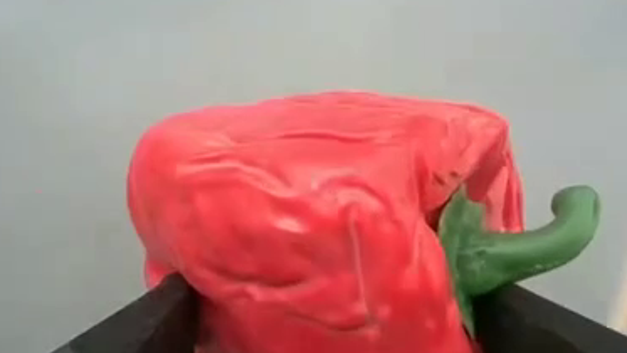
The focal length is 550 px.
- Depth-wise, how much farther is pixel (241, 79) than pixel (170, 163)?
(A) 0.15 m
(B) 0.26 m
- (A)
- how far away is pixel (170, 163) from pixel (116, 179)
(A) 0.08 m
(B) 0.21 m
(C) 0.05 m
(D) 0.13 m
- (D)
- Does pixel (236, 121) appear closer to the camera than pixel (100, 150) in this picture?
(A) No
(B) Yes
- (B)
